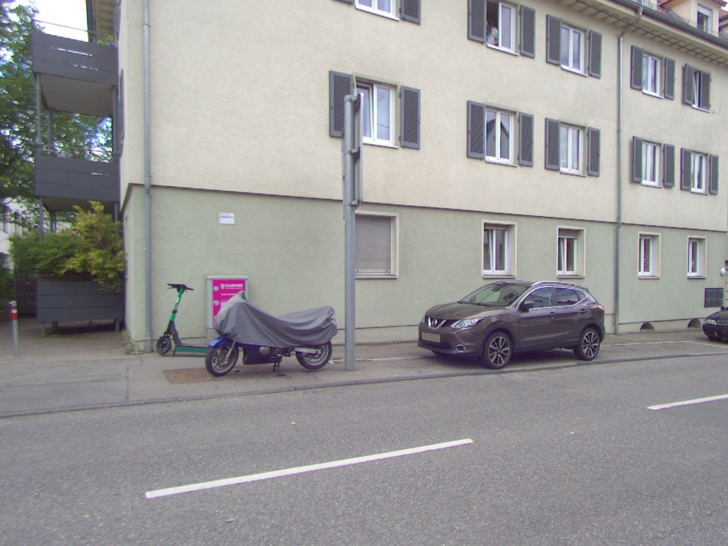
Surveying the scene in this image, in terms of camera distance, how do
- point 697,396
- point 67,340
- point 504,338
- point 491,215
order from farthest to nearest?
point 491,215
point 67,340
point 504,338
point 697,396

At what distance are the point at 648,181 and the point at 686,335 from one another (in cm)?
510

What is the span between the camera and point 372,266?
11.7m

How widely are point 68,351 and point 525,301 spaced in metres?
8.79

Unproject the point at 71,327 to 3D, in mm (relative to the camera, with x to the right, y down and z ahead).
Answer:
(-8612, 1537, 14536)

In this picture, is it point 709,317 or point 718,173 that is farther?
point 718,173

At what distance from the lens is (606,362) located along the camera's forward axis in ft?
32.8

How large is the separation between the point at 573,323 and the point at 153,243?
843 cm

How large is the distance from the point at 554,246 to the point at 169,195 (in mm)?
10542

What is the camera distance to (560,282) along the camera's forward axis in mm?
14467

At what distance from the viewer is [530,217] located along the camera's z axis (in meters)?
13.9

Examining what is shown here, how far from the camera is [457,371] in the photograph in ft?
27.8

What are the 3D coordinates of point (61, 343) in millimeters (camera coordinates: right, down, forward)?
(-6465, 1447, 10552)

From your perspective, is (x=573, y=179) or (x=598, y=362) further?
(x=573, y=179)

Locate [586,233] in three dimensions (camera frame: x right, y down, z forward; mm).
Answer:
(6873, -1168, 15009)

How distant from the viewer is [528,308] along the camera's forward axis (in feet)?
31.0

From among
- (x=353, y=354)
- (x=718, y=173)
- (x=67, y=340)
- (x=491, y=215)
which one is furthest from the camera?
(x=718, y=173)

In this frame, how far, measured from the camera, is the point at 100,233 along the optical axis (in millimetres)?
12427

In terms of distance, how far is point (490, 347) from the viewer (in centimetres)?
906

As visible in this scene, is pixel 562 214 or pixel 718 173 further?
pixel 718 173

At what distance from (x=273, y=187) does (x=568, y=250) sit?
9703mm

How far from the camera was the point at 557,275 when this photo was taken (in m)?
14.4

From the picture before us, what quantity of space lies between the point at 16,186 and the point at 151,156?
462 inches
